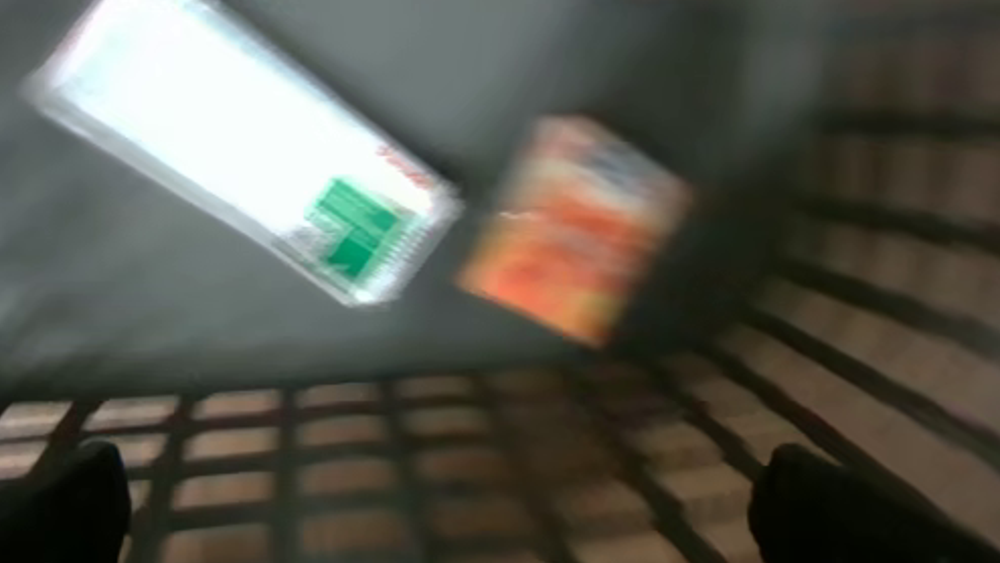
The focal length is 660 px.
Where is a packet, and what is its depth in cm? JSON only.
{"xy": [598, 203], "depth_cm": 24.0}
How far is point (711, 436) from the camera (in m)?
0.230
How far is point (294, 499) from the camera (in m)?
0.198
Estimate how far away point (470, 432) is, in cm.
23.0
